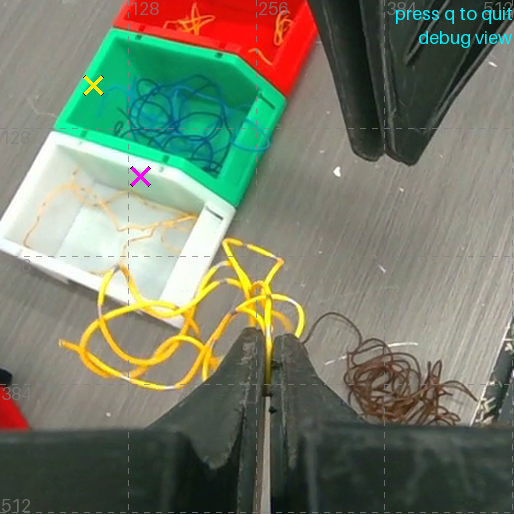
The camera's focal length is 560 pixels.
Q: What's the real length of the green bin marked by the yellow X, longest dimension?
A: around 7.3 in
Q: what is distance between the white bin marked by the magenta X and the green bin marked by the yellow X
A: around 4.3 in
